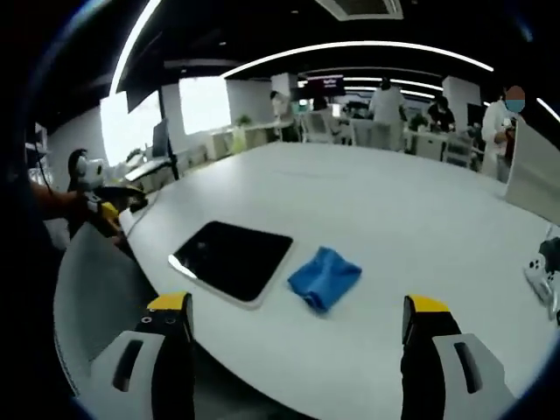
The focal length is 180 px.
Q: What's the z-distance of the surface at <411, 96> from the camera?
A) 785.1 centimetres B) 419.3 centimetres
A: B) 419.3 centimetres
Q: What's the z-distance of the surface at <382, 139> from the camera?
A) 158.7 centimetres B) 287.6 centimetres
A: A) 158.7 centimetres
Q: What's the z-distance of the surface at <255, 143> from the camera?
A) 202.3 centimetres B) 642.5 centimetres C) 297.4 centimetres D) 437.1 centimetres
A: D) 437.1 centimetres
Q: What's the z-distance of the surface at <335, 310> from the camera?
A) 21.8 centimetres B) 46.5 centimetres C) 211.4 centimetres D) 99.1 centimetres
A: A) 21.8 centimetres
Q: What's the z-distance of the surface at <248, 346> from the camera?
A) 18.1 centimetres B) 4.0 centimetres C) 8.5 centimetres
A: A) 18.1 centimetres
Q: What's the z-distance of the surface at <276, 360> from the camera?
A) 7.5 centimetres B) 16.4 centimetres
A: B) 16.4 centimetres
